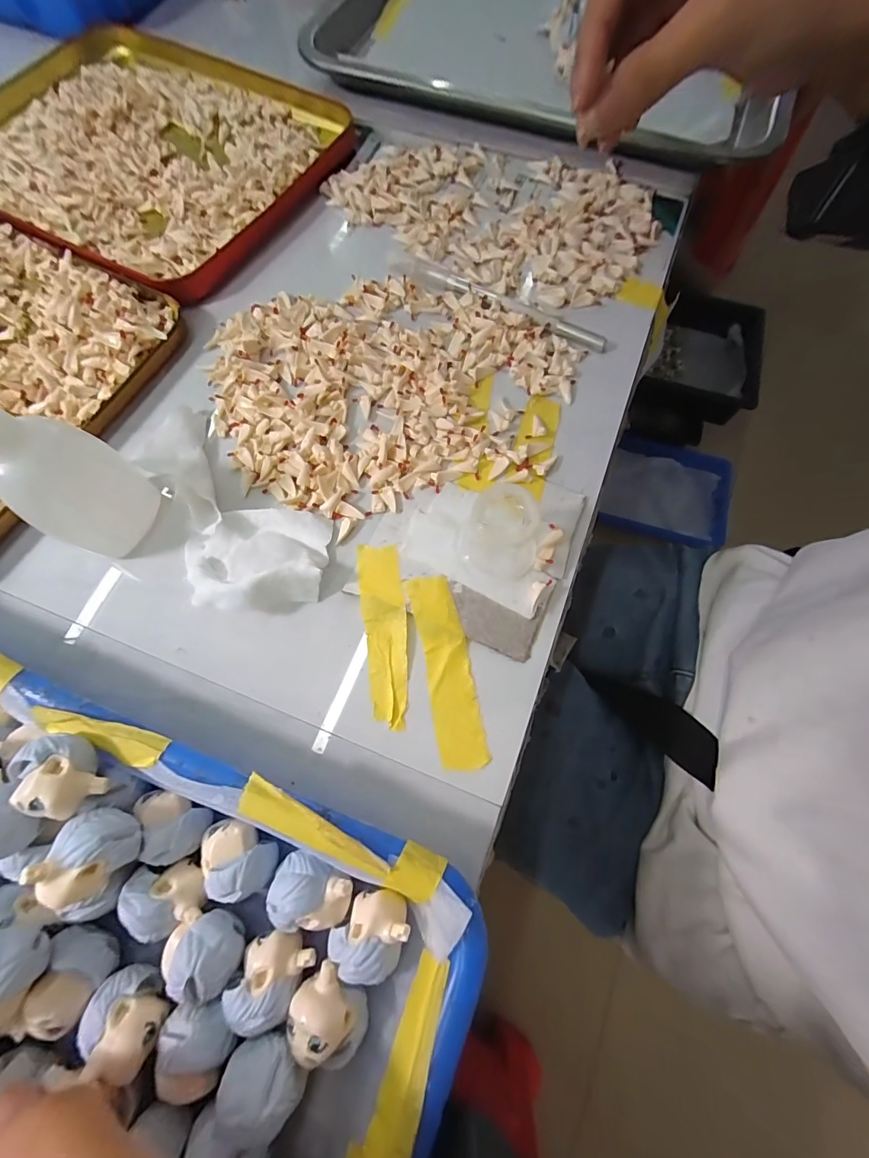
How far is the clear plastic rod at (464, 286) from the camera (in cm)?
26.0
